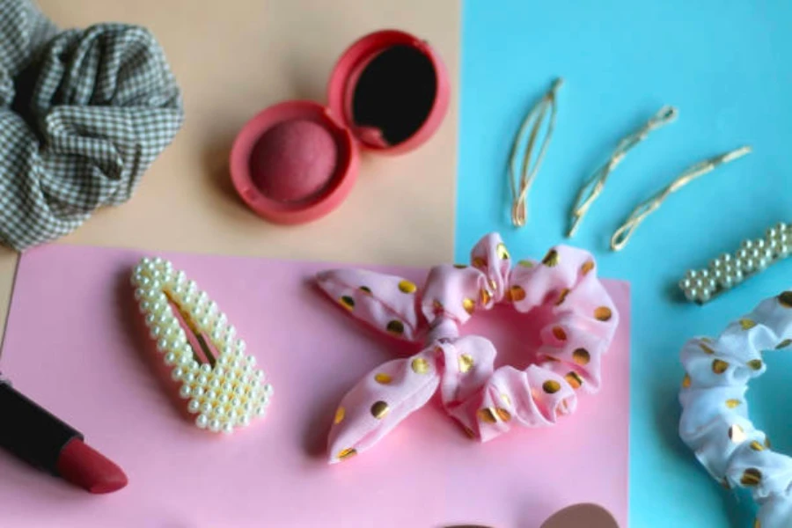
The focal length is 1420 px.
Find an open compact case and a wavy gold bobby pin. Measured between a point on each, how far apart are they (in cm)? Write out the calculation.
Open compact case: pixel (335, 134), depth: about 51.3 cm
Wavy gold bobby pin: pixel (526, 165), depth: about 51.8 cm
Difference across the image: about 7.0 cm
Depth difference = 51.8 - 51.3 = 0.5 cm
Distance = sqrt(difference across the image^2 + depth difference^2) = sqrt(7.0^2 + 0.5^2) = 7.0 cm
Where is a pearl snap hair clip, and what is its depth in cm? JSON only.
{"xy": [200, 352], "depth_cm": 48.8}
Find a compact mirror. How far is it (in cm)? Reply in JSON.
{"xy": [394, 95], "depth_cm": 50.9}
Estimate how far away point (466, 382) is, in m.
0.474
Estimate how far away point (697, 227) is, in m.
0.513
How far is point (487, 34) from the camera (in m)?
0.542
